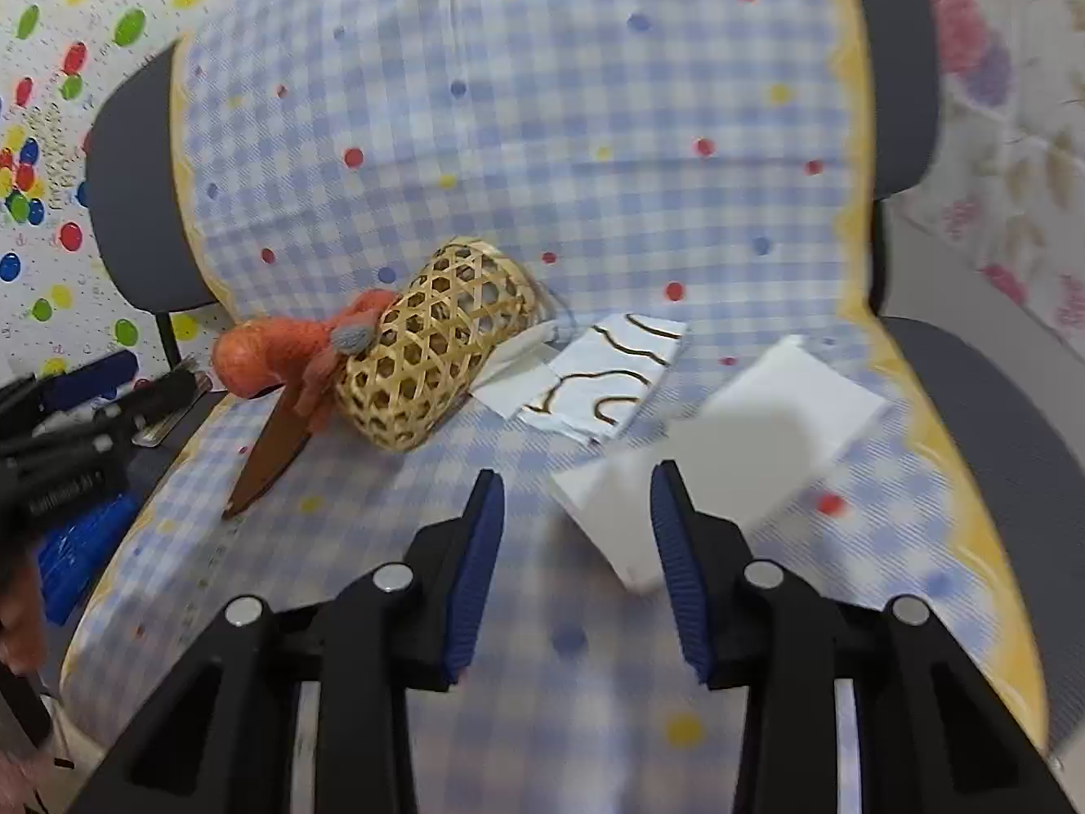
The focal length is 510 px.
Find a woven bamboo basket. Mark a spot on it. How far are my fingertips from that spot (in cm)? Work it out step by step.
Where the fingertips would meet: pixel (576, 500), depth ≈ 12.9 cm
Woven bamboo basket: pixel (472, 298), depth ≈ 31.2 cm
Forward = object depth − fingertip depth = 31.2 − 12.9 = 18.3 cm
Right of the fingertips ≈ -6.4 cm
Down from the fingertips ≈ -7.6 cm
Distance = √(forward² + right² + down²) = √(18.3² + (-6.4)² + (-7.6)²) = 20.8 cm
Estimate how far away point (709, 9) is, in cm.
27.6
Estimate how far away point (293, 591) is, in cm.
21.3
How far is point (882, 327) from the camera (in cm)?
32.9
